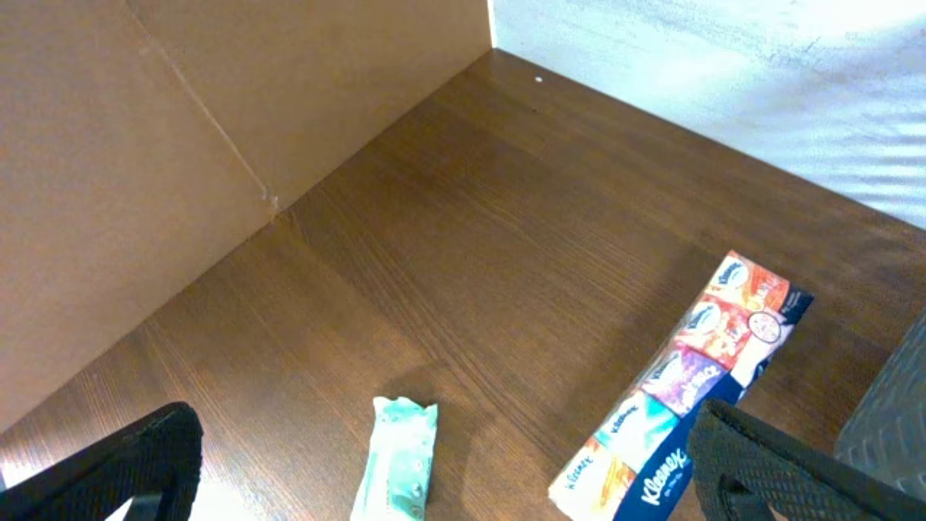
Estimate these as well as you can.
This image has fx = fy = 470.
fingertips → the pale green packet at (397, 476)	32.4 centimeters
